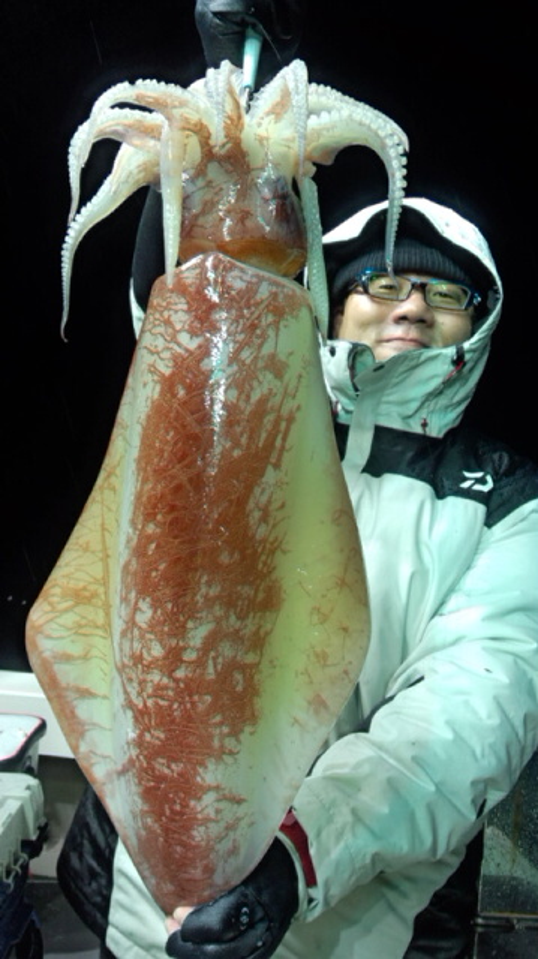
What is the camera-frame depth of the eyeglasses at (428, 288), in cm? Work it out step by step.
Edge pixels: (355, 282), (481, 301)
Actual size across the line of sight: about 15.4 cm
Size in the image = sqrt((481 - 355)^2 + (301 - 282)^2) = 127 px
Focal length: about 710 px
Distance from the camera = focal length * actual size / size in the image = 710 * 15.4 / 127 = 86.1 cm
